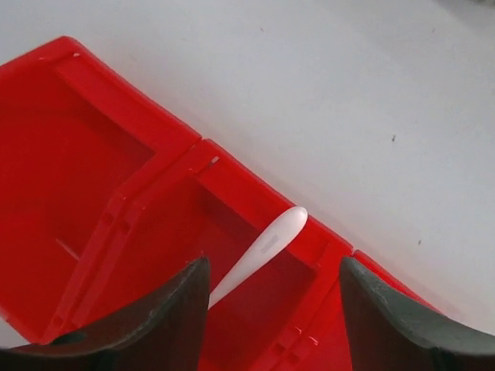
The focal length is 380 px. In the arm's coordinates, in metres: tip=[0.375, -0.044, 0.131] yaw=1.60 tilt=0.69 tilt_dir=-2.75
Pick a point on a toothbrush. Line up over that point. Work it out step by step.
Toothbrush: at (287, 226)
Going straight down, the gripper lands at: (304, 219)
Error right in the picture ≈ -0.009 m
Error up in the picture ≈ -0.003 m
Picture right, in the arm's axes = (cos(yaw), sin(yaw)) = (cos(1.60), sin(1.60)) = (-0.029, 1.000)
Picture up, in the arm's axes = (-sin(yaw), cos(yaw)) = (-1.000, -0.029)
Move = error right * picture right + error up * picture up = -0.009 * (-0.029, 1.000) + (-0.003) * (-1.000, -0.029) = (0.003, -0.009) m
Goal = tip + move = (0.375, -0.044) + (0.003, -0.009) = (0.378, -0.053) m
Distance to move = sqrt(0.003^2 + (-0.009)^2) = 0.009 m
Already lined up (within 0.02 m)? 0.009 < 0.02, so yes
